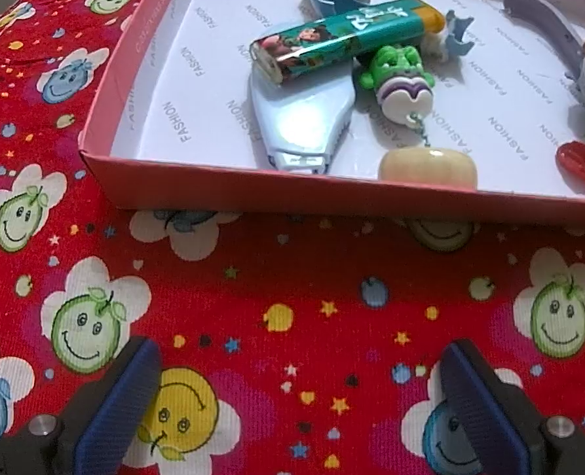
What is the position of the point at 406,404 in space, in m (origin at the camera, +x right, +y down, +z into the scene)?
(0.033, 0.049, 0.108)

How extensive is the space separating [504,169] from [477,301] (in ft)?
0.18

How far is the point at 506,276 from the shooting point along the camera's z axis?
123 mm

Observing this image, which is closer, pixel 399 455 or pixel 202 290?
pixel 399 455

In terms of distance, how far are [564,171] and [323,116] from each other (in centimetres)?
10.4

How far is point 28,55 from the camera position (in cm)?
17.5

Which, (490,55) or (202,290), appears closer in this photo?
(202,290)

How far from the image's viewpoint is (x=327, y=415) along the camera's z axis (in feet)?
0.35

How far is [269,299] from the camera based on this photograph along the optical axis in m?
0.12

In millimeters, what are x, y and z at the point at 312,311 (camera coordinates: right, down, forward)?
(6, 22, 121)

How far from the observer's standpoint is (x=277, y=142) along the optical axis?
12.7cm

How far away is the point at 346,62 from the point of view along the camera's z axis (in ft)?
0.46

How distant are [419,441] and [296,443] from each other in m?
0.04

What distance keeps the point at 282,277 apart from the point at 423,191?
0.05m

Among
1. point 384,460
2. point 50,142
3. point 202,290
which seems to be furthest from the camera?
point 50,142

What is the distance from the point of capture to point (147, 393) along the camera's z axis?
4.02 inches

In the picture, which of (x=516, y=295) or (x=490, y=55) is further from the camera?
(x=490, y=55)

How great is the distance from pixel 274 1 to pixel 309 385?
0.18 metres

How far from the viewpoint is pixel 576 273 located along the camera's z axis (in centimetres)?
12.2

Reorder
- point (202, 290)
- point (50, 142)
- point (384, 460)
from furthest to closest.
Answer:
point (50, 142) → point (202, 290) → point (384, 460)

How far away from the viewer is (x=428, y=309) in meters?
0.12

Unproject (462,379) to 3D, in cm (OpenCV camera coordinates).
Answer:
(4.5, 3.8, 9.5)

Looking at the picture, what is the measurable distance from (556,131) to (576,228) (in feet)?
0.16
